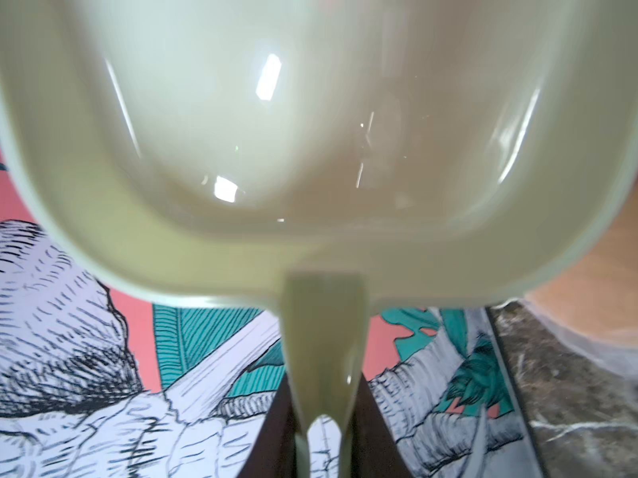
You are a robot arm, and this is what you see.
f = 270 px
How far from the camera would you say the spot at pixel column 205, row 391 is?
Around 36.1 cm.

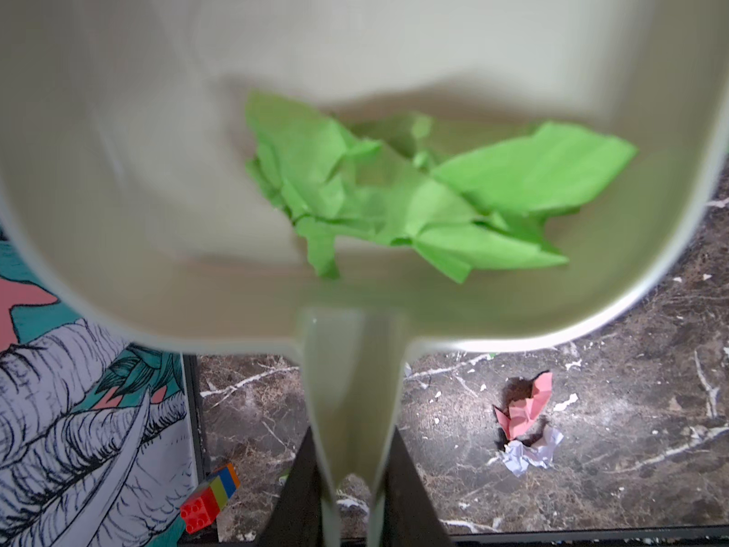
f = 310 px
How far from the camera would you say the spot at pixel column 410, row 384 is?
Around 40.0 cm.

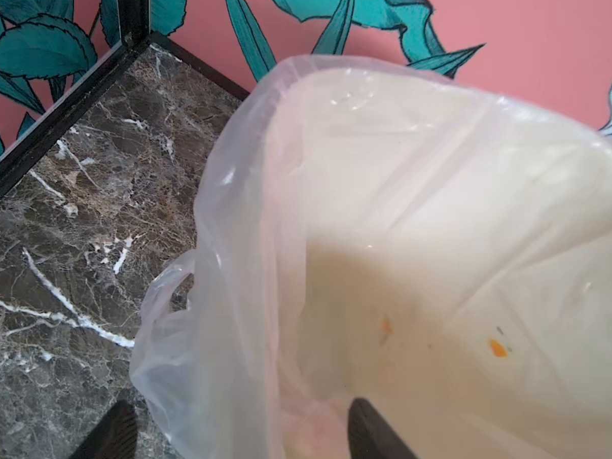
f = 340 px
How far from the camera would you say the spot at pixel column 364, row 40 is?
Around 38.3 cm.

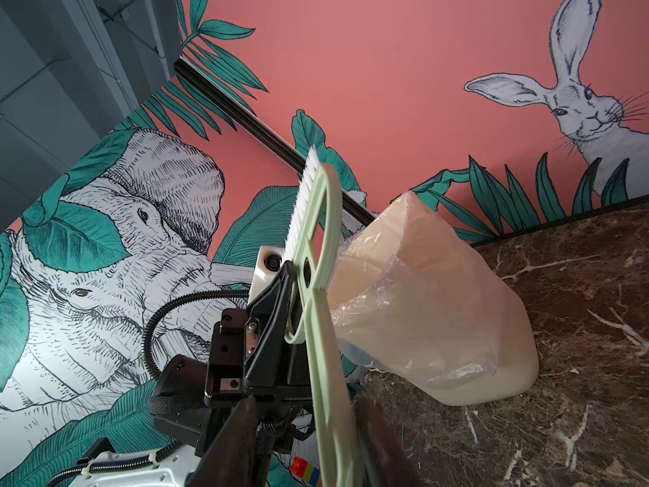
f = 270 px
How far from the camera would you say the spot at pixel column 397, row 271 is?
Around 32.7 cm.

